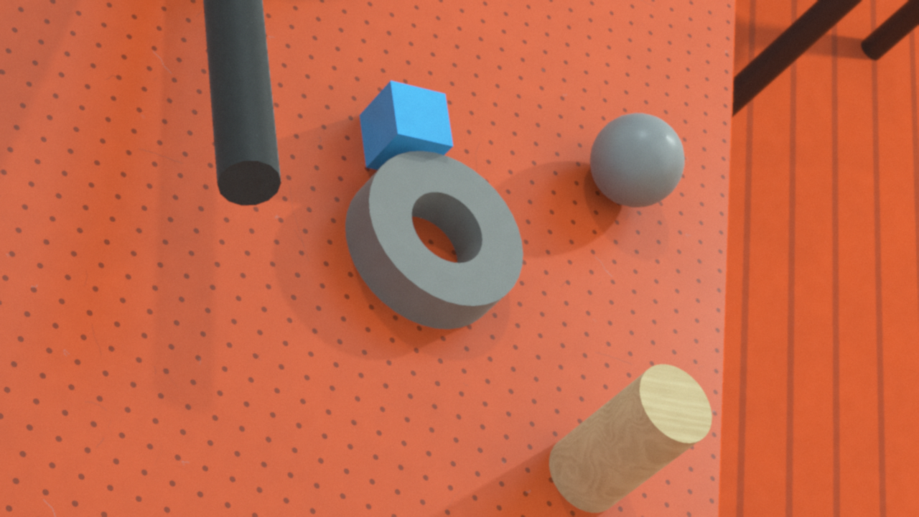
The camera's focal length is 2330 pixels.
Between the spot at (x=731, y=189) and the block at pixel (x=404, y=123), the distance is 144.1 cm.
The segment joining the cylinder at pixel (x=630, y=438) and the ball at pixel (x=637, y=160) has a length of 14.9 cm.
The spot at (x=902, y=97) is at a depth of 255.5 cm.
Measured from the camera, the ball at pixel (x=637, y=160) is 96.2 cm away.
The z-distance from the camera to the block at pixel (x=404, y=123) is 91.2 cm.
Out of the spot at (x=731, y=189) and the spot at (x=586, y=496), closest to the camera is the spot at (x=586, y=496).
